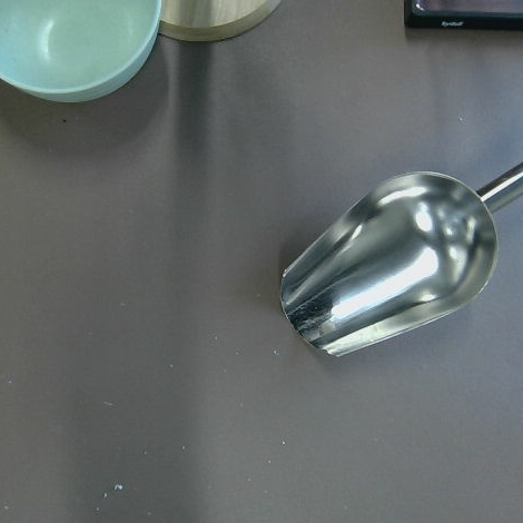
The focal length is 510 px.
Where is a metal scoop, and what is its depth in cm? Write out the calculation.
Pixel: (408, 255)
Opposite edges: (418, 172), (471, 298)
Size in the image = √((471 - 418)² + (298 - 172)²) = 137 px
Real size ≈ 9.0 cm
Distance = focal length × real size / size in the image = 510 × 9.0 / 137 = 33.5 cm
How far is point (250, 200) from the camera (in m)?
0.384
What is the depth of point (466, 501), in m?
0.359
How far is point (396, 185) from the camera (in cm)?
34.6
